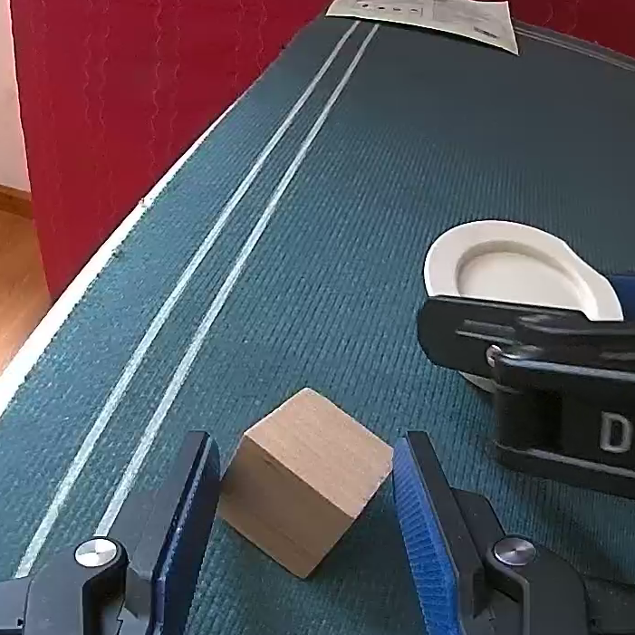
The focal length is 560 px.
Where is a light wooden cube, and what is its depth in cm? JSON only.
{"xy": [309, 494], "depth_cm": 11.2}
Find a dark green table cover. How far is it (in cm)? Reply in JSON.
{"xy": [399, 172], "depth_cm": 23.6}
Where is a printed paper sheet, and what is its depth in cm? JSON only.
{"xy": [427, 11], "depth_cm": 38.6}
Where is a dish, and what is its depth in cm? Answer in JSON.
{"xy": [517, 272], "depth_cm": 16.9}
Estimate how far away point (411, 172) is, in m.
0.237
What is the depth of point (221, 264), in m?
0.188
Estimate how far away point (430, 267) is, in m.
0.164
